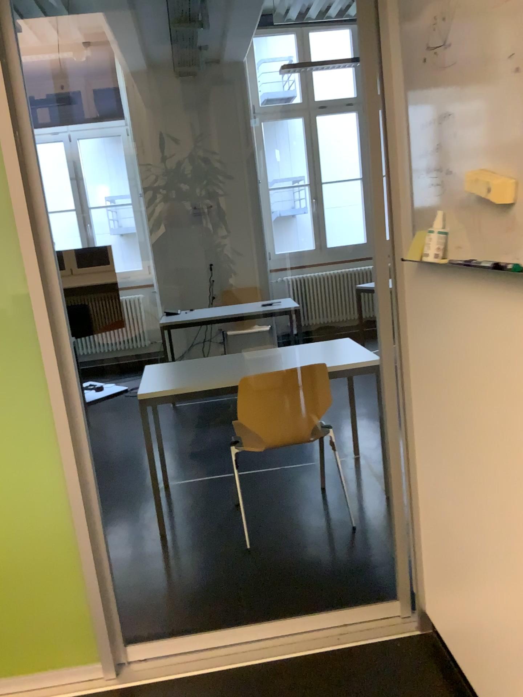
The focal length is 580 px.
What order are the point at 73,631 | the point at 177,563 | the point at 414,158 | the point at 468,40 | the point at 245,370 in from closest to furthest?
the point at 468,40 → the point at 414,158 → the point at 73,631 → the point at 177,563 → the point at 245,370

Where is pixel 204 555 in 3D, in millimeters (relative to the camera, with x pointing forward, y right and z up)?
(2619, -253, -969)

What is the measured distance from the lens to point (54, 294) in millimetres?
1730

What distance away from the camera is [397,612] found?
205 centimetres

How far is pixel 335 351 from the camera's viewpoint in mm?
2912

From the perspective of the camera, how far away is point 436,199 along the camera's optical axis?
143cm

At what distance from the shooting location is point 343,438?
357 cm

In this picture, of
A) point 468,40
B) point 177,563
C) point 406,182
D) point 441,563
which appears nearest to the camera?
point 468,40

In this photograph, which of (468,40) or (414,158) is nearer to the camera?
(468,40)

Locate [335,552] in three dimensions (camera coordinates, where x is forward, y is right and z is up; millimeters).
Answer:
(2529, 326, -923)

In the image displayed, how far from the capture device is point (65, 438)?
5.81 feet

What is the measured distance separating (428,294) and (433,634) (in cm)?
116

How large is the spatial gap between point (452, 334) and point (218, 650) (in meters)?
1.35

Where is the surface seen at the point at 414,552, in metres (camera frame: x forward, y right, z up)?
(2.02, 0.53, -0.74)

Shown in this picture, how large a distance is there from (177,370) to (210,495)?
2.46 ft

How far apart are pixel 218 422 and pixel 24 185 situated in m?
3.09

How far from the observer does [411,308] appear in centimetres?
177

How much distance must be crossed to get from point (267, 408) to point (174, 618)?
91 centimetres

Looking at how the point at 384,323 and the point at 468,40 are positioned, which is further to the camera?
the point at 384,323

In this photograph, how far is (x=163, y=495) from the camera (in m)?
3.23

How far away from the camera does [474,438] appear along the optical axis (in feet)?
4.72

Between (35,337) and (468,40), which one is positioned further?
(35,337)

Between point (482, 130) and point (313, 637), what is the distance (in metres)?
1.69
